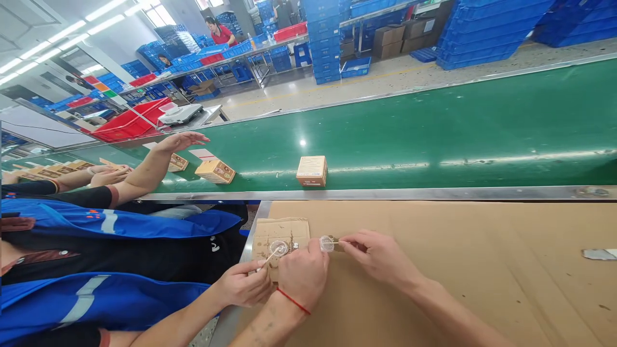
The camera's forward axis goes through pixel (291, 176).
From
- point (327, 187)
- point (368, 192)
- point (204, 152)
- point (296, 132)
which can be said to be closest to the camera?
point (368, 192)

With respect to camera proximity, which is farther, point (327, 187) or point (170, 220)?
point (170, 220)

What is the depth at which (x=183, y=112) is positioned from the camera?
43.98 inches

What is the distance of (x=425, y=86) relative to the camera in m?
0.663

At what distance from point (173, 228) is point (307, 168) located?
505mm

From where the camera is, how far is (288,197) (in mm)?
465

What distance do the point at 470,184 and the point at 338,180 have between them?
0.310 metres

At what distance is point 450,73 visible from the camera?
74.64 inches

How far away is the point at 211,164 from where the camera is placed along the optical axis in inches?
20.72

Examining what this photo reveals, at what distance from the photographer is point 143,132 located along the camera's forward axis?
1297 mm

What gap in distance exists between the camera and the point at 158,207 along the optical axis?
0.873m

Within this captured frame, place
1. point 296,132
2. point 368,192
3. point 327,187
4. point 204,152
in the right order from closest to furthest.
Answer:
1. point 368,192
2. point 327,187
3. point 204,152
4. point 296,132

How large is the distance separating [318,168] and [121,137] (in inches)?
71.97

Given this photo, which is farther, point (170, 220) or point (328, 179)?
point (170, 220)

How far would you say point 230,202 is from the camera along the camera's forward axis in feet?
2.358

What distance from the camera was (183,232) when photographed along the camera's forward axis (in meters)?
0.517

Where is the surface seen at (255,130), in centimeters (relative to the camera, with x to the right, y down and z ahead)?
(-18.1, -31.1, 77.8)

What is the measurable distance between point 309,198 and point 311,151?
0.241 meters

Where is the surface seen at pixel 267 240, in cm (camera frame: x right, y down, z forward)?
(-6.0, 21.0, 38.4)

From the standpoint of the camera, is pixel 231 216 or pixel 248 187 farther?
pixel 231 216

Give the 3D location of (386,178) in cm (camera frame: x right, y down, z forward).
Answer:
(26.9, 0.7, 43.2)

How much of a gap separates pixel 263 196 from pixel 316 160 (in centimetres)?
22.5

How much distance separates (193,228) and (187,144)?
0.396 meters
